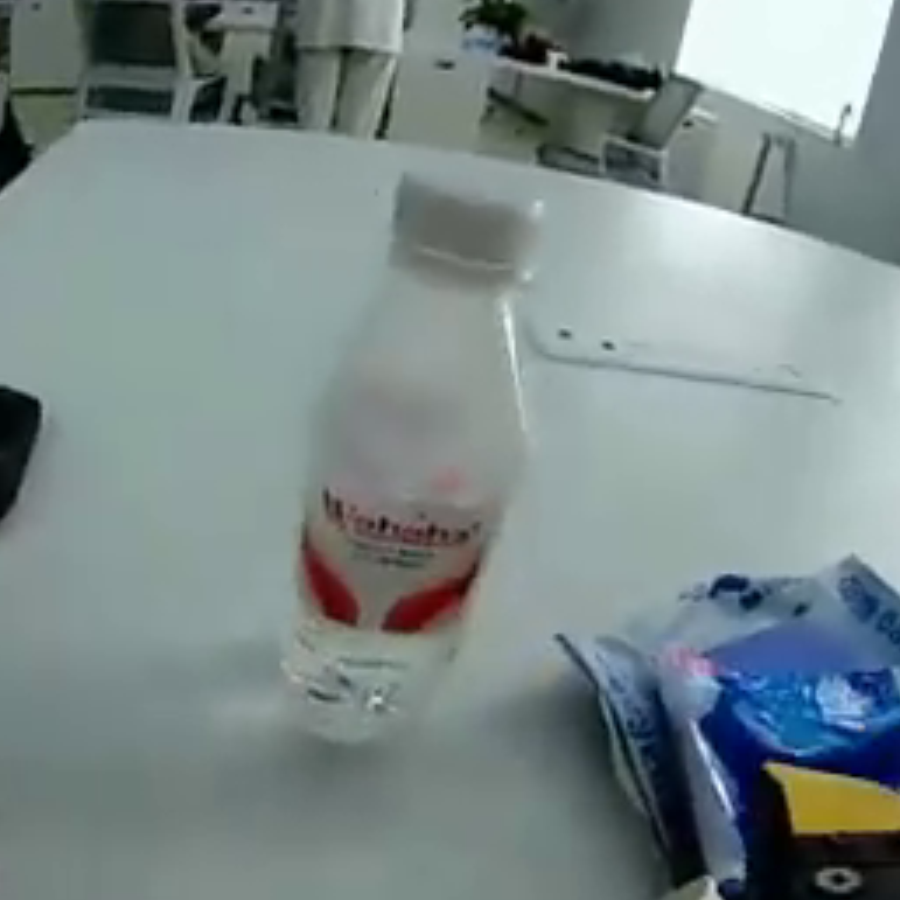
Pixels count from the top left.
> Measured side to side, is the bottle seen at [421, 421] larger than 8.4 cm?
No.
> If I'm looking through this camera, how far away is the bottle seen at [421, 421]? Give it in centimeters.
16.2
